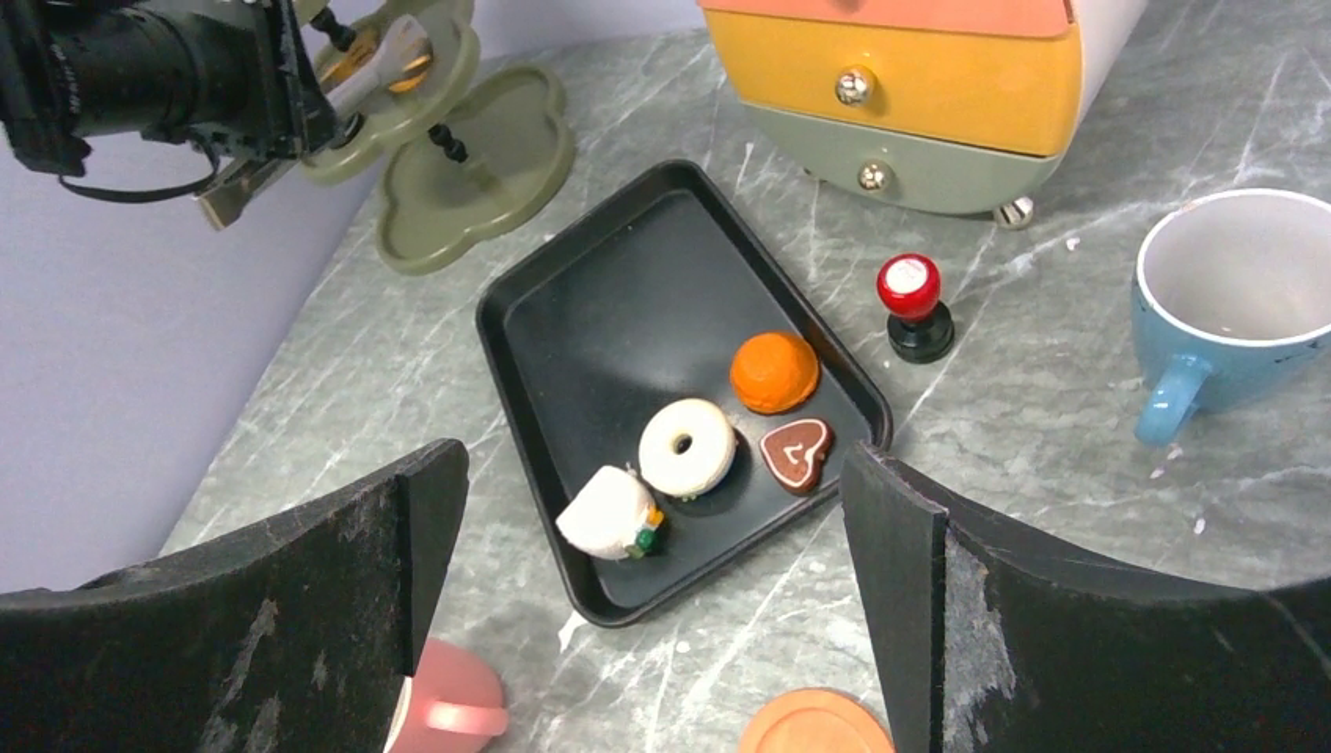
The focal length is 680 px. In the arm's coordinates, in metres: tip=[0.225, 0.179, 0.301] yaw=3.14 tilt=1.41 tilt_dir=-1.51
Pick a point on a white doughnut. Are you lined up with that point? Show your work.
White doughnut: pixel (686, 446)
Where the gripper would land if it went straight down: (879, 649)
Error right in the picture ~ -0.110 m
Error up in the picture ~ 0.138 m
Picture right, in the arm's axes = (cos(yaw), sin(yaw)) = (cos(3.14), sin(3.14)) = (-1.000, 0.002)
Picture up, in the arm's axes = (-sin(yaw), cos(yaw)) = (-0.002, -1.000)
Move = error right * picture right + error up * picture up = -0.110 * (-1.000, 0.002) + 0.138 * (-0.002, -1.000) = (0.110, -0.138) m
Target = tip + move = (0.225, 0.179) + (0.110, -0.138) = (0.335, 0.041) m
Length of the move = sqrt(0.110**2 + (-0.138)**2) = 0.176 m
Lined up (within 0.02 m)? 0.176 >= 0.02, so no
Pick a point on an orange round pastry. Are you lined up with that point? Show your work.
Orange round pastry: pixel (774, 367)
Where the gripper would land if it went straight down: (879, 649)
Error right in the picture ~ -0.040 m
Error up in the picture ~ 0.179 m
Picture right, in the arm's axes = (cos(yaw), sin(yaw)) = (cos(3.14), sin(3.14)) = (-1.000, 0.002)
Picture up, in the arm's axes = (-sin(yaw), cos(yaw)) = (-0.002, -1.000)
Move = error right * picture right + error up * picture up = -0.040 * (-1.000, 0.002) + 0.179 * (-0.002, -1.000) = (0.040, -0.179) m
Target = tip + move = (0.225, 0.179) + (0.040, -0.179) = (0.265, 0.000) m
Length of the move = sqrt(0.040**2 + (-0.179)**2) = 0.183 m
Lined up (within 0.02 m)? 0.183 >= 0.02, so no
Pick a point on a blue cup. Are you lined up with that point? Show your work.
Blue cup: pixel (1231, 281)
Where the gripper would land if it went straight down: (879, 649)
Error right in the picture ~ 0.207 m
Error up in the picture ~ 0.153 m
Picture right, in the arm's axes = (cos(yaw), sin(yaw)) = (cos(3.14), sin(3.14)) = (-1.000, 0.002)
Picture up, in the arm's axes = (-sin(yaw), cos(yaw)) = (-0.002, -1.000)
Move = error right * picture right + error up * picture up = 0.207 * (-1.000, 0.002) + 0.153 * (-0.002, -1.000) = (-0.207, -0.153) m
Target = tip + move = (0.225, 0.179) + (-0.207, -0.153) = (0.018, 0.026) m
Length of the move = sqrt((-0.207)**2 + (-0.153)**2) = 0.257 m
Lined up (within 0.02 m)? 0.257 >= 0.02, so no
